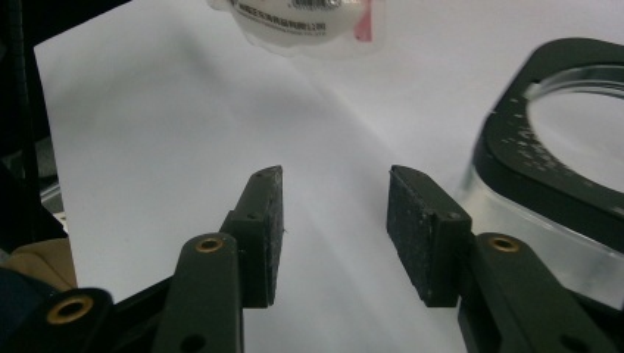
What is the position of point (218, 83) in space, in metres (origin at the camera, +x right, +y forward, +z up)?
(-0.081, 0.279, 0.082)

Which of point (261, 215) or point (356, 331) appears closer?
point (261, 215)

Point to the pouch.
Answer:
[295,22]

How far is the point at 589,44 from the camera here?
118 mm

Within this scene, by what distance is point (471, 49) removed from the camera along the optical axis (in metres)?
0.243

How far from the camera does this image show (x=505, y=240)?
70 millimetres

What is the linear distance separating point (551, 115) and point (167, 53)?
1.080 ft

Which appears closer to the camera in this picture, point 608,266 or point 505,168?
point 505,168

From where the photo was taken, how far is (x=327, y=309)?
6.35 inches

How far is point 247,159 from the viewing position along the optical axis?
0.225 metres

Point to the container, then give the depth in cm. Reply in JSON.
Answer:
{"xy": [559, 147], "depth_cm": 18.5}

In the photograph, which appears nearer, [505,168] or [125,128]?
[505,168]

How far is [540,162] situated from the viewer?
0.096 metres

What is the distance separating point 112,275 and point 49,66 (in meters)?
0.294

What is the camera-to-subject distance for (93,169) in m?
0.250

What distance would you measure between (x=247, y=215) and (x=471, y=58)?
0.233 meters

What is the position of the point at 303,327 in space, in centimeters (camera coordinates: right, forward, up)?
(-0.3, 15.9, -7.5)

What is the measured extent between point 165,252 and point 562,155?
24.2cm

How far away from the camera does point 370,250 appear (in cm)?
17.4
